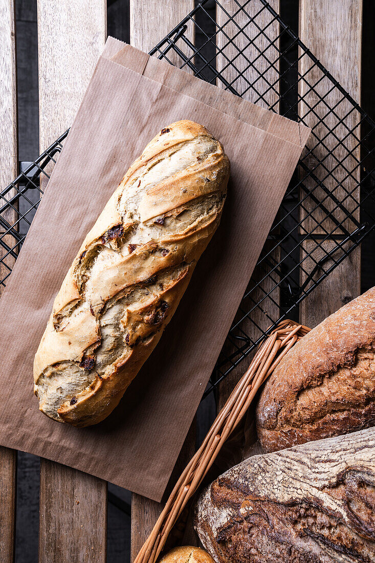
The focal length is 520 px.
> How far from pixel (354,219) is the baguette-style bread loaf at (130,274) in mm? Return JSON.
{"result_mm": 246}
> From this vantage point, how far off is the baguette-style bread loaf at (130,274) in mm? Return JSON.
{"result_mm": 453}
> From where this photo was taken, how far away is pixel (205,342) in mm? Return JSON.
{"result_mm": 511}
